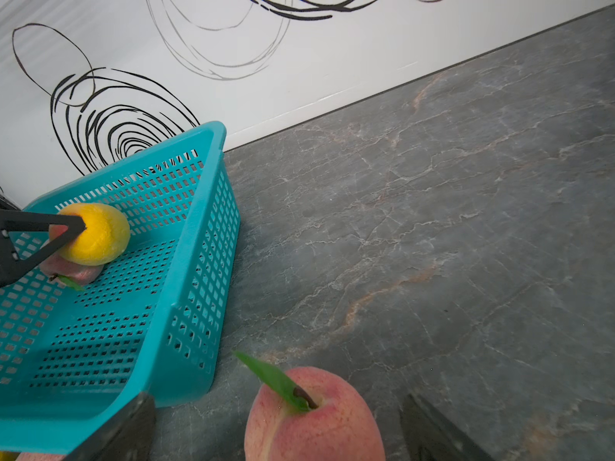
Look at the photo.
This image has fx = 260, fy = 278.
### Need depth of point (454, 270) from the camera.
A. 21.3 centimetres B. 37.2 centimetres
A.

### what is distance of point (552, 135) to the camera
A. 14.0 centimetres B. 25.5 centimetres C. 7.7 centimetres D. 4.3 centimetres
B.

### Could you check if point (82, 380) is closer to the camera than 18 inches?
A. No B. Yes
B.

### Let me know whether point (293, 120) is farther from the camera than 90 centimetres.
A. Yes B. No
B.

